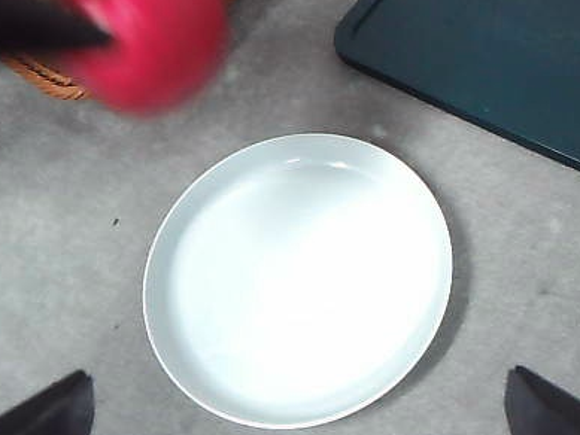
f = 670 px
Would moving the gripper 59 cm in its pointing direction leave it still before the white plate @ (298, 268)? No
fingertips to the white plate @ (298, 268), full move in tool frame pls 0.1 cm to the left / 9.8 cm down / 26.7 cm forward
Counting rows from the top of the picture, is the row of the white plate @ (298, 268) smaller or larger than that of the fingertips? Smaller
